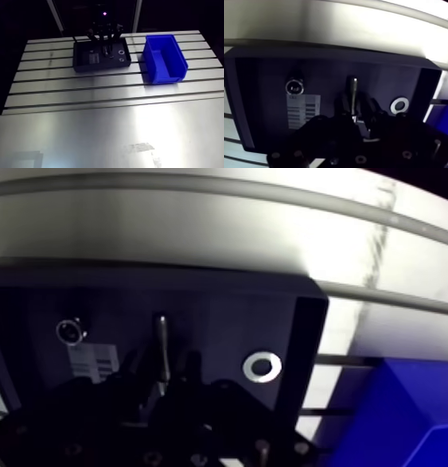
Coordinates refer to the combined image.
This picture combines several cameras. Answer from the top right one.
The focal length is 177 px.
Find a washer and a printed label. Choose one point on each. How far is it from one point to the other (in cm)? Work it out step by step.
Washer: at (399, 106), depth: about 19.0 cm
Printed label: at (303, 110), depth: about 19.3 cm
Offset across the image: about 11.0 cm
Depth offset = 19.3 - 19.0 = 0.3 cm
Total distance = sqrt(offset across the image^2 + depth offset^2) = sqrt(11.0^2 + 0.3^2) = 11.0 cm
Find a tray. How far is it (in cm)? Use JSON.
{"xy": [232, 99], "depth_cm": 15.6}
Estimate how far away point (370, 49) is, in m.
0.165
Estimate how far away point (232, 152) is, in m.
0.244
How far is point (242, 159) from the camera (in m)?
0.254
